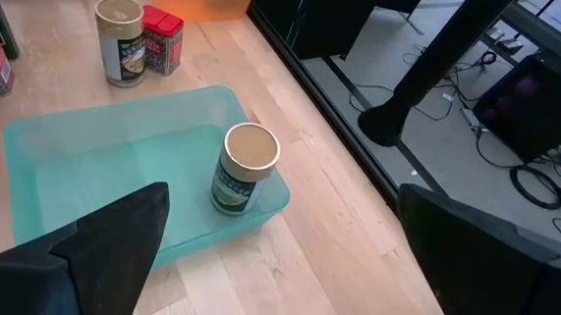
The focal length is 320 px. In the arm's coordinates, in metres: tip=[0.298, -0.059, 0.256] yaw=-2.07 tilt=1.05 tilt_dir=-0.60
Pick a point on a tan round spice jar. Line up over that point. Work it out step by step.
Tan round spice jar: pixel (250, 149)
Spot straight below the gripper: below the picture
Gap right in the picture ≈ 0.013 m
Gap up in the picture ≈ 0.138 m
Picture right, in the arm's axes = (cos(yaw), sin(yaw)) = (cos(-2.07), sin(-2.07)) = (-0.479, -0.878)
Picture up, in the arm's axes = (-sin(yaw), cos(yaw)) = (0.878, -0.479)
Move = gap right · picture right + gap up · picture up = 0.013 · (-0.479, -0.878) + 0.138 · (0.878, -0.479) = (0.115, -0.078) m
Target = tip + move = (0.298, -0.059) + (0.115, -0.078) = (0.413, -0.137) m
Length of the move = √(0.115² + (-0.078)²) = 0.139 m
Lined up before moving (within 0.02 m)? 0.139 ≥ 0.02, so no
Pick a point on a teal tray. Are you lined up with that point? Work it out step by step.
Teal tray: pixel (88, 153)
Spot straight below the gripper: below the picture
Gap right in the picture ≈ -0.172 m
Gap up in the picture ≈ 0.178 m
Picture right, in the arm's axes = (cos(yaw), sin(yaw)) = (cos(-2.07), sin(-2.07)) = (-0.479, -0.878)
Picture up, in the arm's axes = (-sin(yaw), cos(yaw)) = (0.878, -0.479)
Move = gap right · picture right + gap up · picture up = -0.172 · (-0.479, -0.878) + 0.178 · (0.878, -0.479) = (0.239, 0.066) m
Target = tip + move = (0.298, -0.059) + (0.239, 0.066) = (0.537, 0.007) m
Length of the move = √(0.239² + 0.066²) = 0.248 m
Lined up (within 0.02 m)? 0.248 ≥ 0.02, so no
